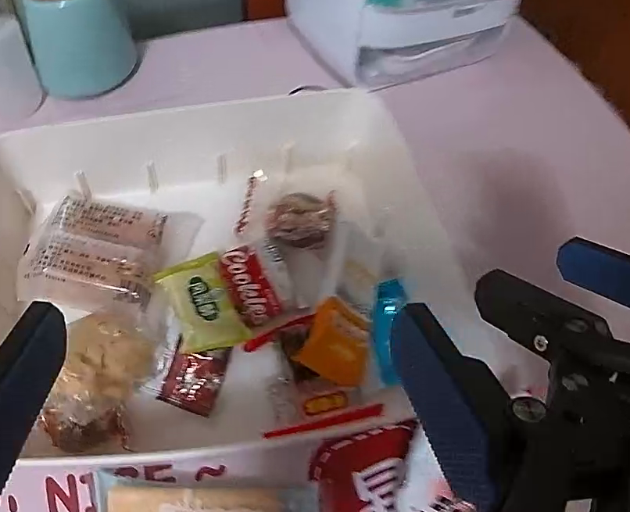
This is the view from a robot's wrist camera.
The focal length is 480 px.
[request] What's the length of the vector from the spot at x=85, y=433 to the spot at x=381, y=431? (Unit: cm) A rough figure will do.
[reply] 20
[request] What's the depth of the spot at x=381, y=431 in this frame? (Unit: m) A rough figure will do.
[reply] 0.32
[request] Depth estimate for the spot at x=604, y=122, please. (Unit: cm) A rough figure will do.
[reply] 53
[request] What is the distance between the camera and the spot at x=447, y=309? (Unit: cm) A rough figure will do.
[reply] 30
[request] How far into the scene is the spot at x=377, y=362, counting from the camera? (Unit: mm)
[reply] 330
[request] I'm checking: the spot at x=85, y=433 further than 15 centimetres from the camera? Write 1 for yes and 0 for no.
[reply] 1
